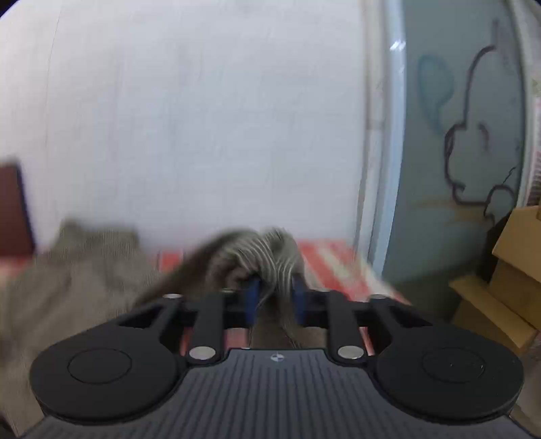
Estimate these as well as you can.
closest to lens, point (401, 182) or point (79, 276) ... point (79, 276)
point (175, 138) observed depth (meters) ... 0.425
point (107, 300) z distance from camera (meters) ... 0.288
